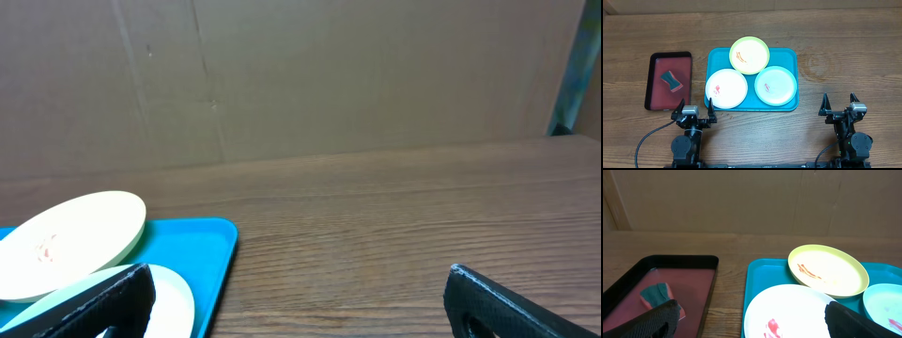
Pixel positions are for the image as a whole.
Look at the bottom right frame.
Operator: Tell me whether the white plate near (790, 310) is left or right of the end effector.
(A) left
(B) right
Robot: (B) right
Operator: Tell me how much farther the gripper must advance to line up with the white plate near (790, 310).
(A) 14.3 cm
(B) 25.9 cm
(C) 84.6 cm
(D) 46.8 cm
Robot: (A) 14.3 cm
